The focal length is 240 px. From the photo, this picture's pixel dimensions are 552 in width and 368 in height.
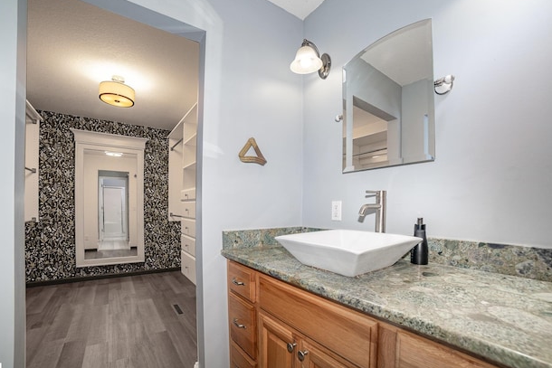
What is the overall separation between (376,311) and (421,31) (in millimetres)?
1238

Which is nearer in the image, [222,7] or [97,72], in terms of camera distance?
[222,7]

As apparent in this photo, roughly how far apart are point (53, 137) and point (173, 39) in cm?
289

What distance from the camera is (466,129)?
970mm

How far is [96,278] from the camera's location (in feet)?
12.2

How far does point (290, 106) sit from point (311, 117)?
174mm

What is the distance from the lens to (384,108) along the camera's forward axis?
1297 mm

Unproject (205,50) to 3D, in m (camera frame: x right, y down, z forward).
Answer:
(-0.41, -0.78, 1.40)

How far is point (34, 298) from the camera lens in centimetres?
286

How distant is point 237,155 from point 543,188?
4.31 feet

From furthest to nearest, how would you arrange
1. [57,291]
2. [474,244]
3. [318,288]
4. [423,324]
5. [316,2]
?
[57,291] → [316,2] → [474,244] → [318,288] → [423,324]

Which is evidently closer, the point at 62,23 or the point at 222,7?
the point at 222,7

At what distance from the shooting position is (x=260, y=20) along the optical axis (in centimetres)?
161

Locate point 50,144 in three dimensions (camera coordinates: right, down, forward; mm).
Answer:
(-3363, -591, 3498)

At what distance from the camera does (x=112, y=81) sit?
101 inches

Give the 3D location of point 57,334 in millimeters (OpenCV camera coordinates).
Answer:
(-1943, 1334, 2068)

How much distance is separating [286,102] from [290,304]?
131 centimetres

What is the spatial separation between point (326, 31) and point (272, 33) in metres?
0.36

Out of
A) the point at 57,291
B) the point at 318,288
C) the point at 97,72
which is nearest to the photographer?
the point at 318,288

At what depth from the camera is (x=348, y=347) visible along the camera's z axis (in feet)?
2.25

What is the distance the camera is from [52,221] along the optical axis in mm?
3483

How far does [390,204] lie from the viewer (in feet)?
4.01
